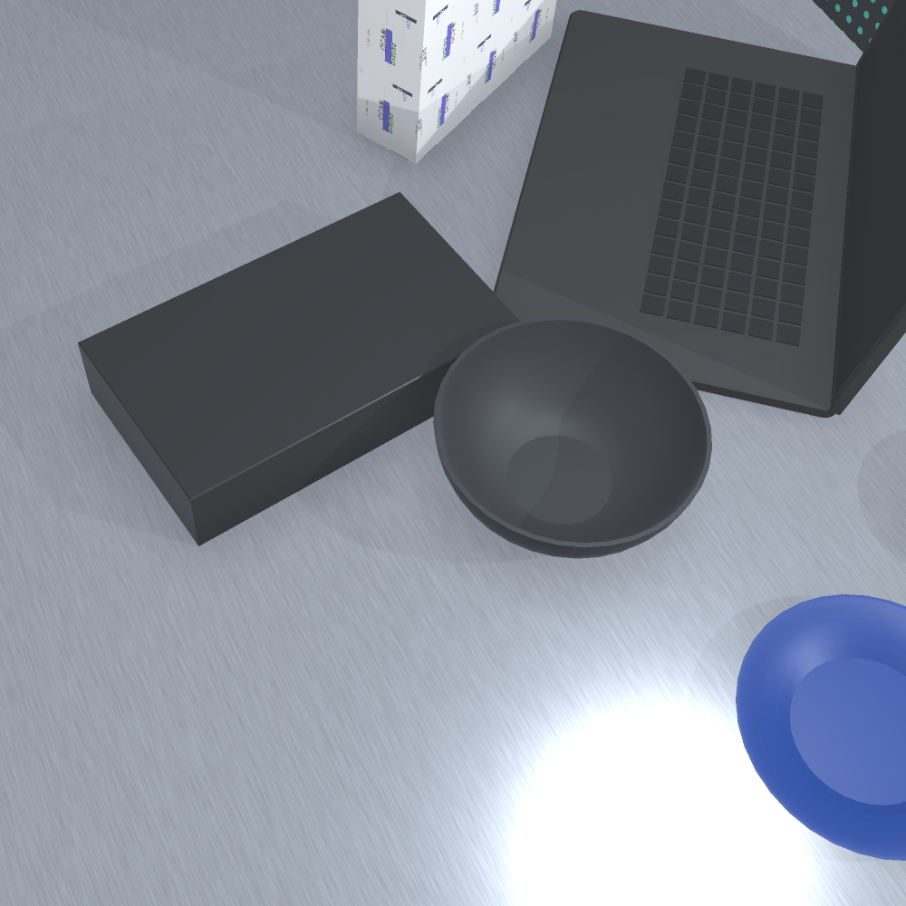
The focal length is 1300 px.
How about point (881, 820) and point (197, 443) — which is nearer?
point (881, 820)

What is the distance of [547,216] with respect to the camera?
94.6 cm

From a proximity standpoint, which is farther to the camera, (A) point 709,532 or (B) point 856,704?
(A) point 709,532

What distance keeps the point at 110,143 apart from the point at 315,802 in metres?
0.529

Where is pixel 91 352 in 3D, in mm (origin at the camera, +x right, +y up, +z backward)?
(-221, 61, -797)

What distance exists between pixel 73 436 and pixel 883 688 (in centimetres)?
51.9

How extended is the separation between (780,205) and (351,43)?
0.366 m

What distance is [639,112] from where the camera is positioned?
3.328 ft

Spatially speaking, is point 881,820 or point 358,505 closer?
point 881,820

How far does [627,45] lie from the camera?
1058 mm

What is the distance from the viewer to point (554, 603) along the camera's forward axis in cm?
78.5

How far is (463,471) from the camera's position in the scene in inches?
31.71

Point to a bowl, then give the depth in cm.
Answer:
[571, 436], 84.9 cm

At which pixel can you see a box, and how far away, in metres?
(290, 362), 0.804 metres

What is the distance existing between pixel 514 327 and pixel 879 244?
0.256 meters

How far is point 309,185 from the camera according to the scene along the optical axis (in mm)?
963

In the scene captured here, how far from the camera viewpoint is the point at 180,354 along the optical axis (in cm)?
80.1

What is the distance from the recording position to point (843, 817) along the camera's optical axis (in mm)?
711

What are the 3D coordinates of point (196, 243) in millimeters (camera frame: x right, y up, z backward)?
(-182, 149, -924)
